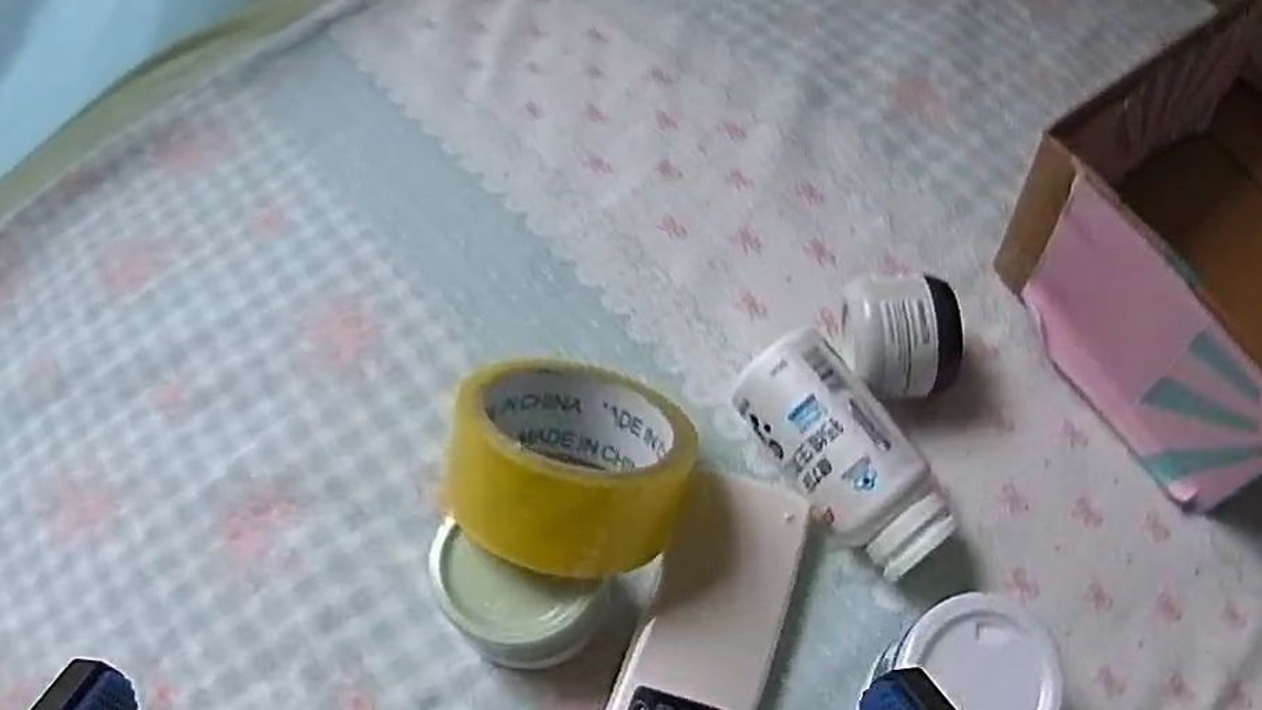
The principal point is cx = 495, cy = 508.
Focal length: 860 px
Q1. Taking the camera as the origin, where is the white pill bottle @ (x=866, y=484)? Express it as x, y, z in cm along x right, y down, z forward.
A1. (14.1, 2.2, 31.2)

Q2. Give the 3D coordinates of the white remote relative to the camera origin, in cm, with the axis convention x right, y down, z forward.
A2. (7.4, 9.2, 31.7)

Q3. Estimate the camera-relative 3D coordinates of the yellow tape roll. Units: cm. Axes: x right, y down, z forward.
A3. (1.1, 2.2, 29.9)

